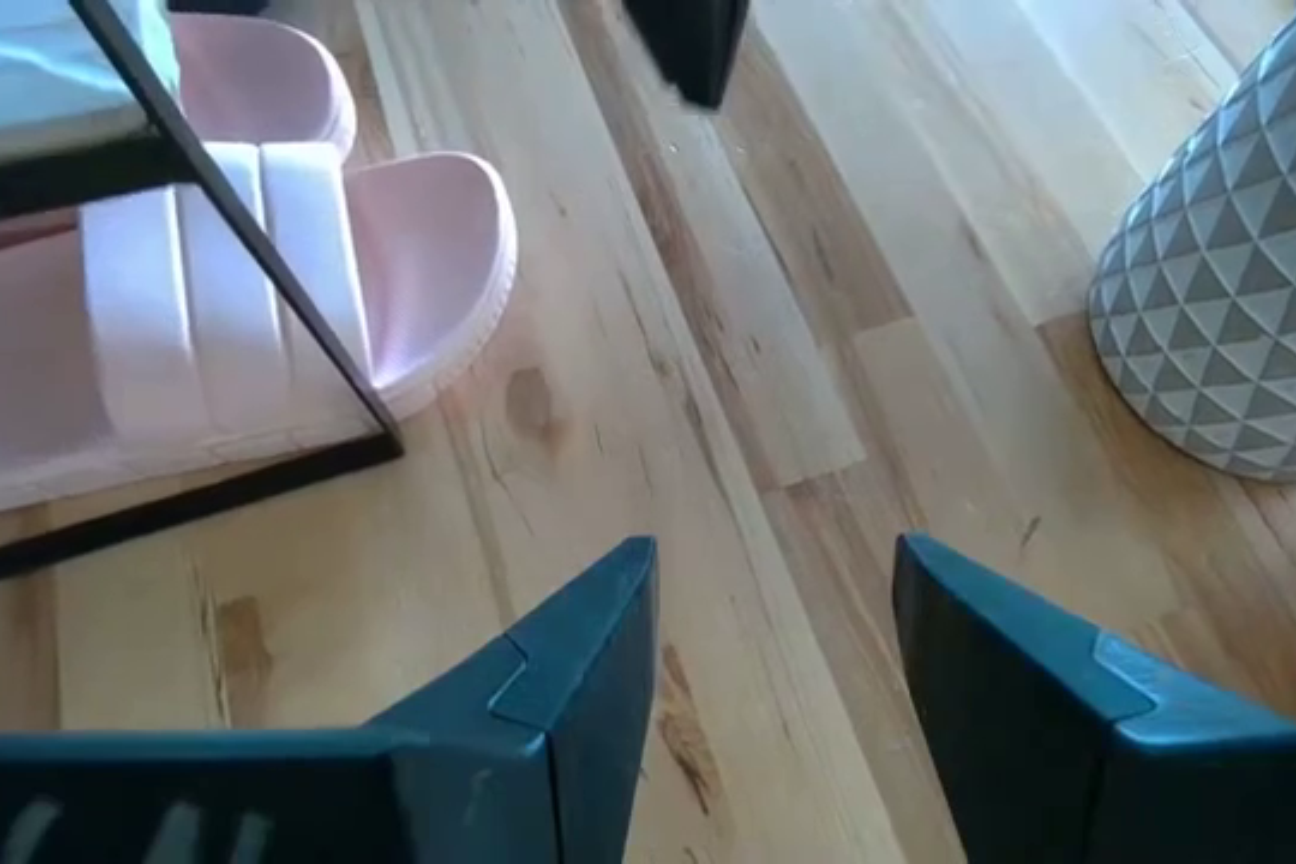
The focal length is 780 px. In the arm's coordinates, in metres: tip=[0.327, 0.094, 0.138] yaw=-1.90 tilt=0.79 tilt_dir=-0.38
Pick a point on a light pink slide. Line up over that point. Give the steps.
Light pink slide: pixel (152, 370)
Spot straight below the gripper: (725, 691)
Error right in the picture ~ -0.163 m
Error up in the picture ~ 0.076 m
Picture right, in the arm's axes = (cos(yaw), sin(yaw)) = (cos(-1.90), sin(-1.90)) = (-0.323, -0.946)
Picture up, in the arm's axes = (-sin(yaw), cos(yaw)) = (0.946, -0.323)
Move = error right * picture right + error up * picture up = -0.163 * (-0.323, -0.946) + 0.076 * (0.946, -0.323) = (0.125, 0.130) m
Target = tip + move = (0.327, 0.094) + (0.125, 0.130) = (0.452, 0.224) m
Distance to move = sqrt(0.125**2 + 0.130**2) = 0.180 m
Already lined up (within 0.02 m)? 0.180 >= 0.02, so no
